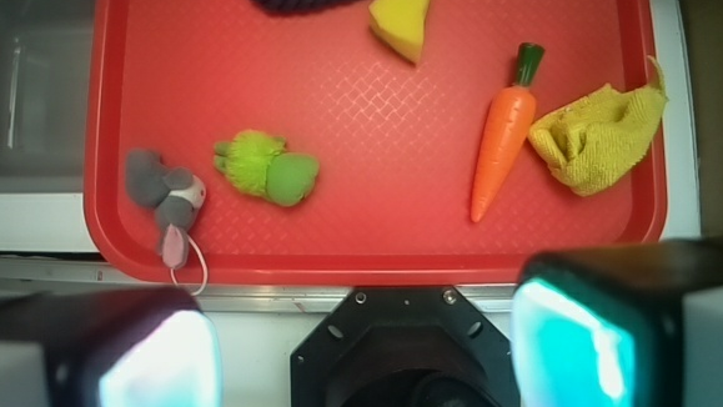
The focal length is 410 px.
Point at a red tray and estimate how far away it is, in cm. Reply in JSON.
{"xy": [365, 256], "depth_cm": 28.8}
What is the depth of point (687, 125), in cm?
30.9
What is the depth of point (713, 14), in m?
0.286
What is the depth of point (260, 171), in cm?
26.6
